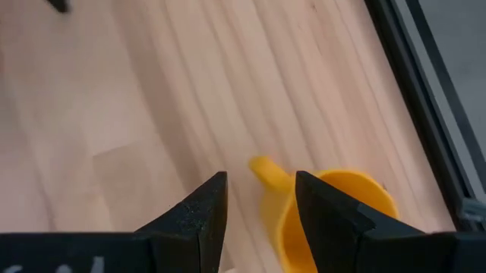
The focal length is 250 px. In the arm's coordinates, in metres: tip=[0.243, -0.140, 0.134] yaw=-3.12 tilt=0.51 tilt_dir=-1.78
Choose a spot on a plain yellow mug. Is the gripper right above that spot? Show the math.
Plain yellow mug: at (298, 241)
Going straight down, the gripper lands at: (234, 174)
Gap right in the image ≈ 0.063 m
Gap up in the image ≈ -0.064 m
Image right, in the arm's axes = (cos(yaw), sin(yaw)) = (cos(-3.12), sin(-3.12)) = (-1.000, -0.022)
Image up, in the arm's axes = (-sin(yaw), cos(yaw)) = (0.022, -1.000)
Move = gap right · image right + gap up · image up = 0.063 · (-1.000, -0.022) + (-0.064) · (0.022, -1.000) = (-0.064, 0.063) m
Target = tip + move = (0.243, -0.140) + (-0.064, 0.063) = (0.179, -0.077) m
Length of the move = √((-0.064)² + 0.063²) = 0.090 m
Lined up (within 0.02 m)? 0.090 ≥ 0.02, so no
